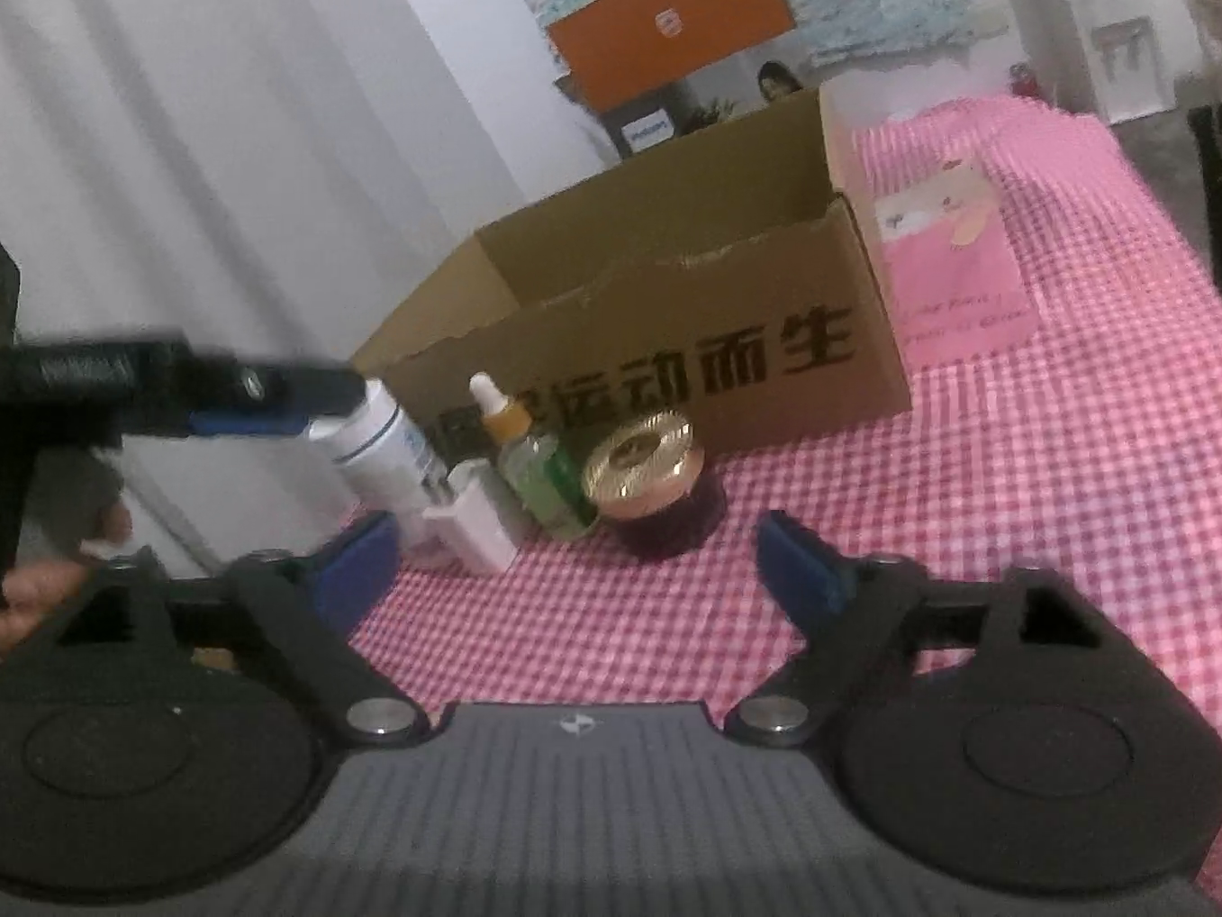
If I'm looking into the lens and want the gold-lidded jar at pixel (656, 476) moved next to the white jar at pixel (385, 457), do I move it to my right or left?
right
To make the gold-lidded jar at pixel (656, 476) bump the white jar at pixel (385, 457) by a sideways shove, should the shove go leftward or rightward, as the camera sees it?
leftward
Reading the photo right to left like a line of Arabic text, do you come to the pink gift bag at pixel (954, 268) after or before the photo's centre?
before
